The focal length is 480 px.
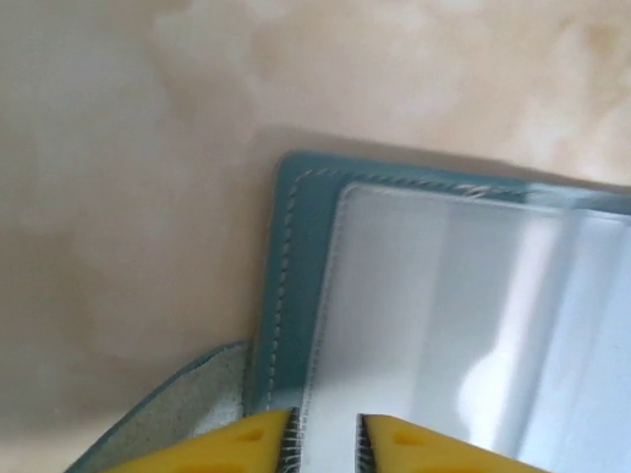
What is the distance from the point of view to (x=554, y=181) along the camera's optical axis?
0.381 feet

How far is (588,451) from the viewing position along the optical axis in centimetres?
13.2

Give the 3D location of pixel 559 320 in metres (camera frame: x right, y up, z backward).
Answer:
(0.061, -0.021, -0.117)

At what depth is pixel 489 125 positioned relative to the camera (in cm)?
10.7

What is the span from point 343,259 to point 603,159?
0.243ft

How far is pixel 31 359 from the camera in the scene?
3.56 inches

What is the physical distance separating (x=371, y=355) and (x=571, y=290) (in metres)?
0.054

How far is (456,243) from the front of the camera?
10.4 cm

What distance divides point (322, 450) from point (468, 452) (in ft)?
0.143

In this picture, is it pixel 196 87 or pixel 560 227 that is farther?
pixel 560 227

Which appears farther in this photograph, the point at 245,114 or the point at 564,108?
the point at 564,108

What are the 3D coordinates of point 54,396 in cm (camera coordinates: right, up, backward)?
(-5.1, -3.2, -9.3)

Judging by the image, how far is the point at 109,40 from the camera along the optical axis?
8.2cm

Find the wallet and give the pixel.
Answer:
[492,329]

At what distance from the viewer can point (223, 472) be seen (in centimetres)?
6.9

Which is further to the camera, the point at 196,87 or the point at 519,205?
the point at 519,205

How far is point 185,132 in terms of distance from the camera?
89 millimetres

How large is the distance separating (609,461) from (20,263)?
16.0cm
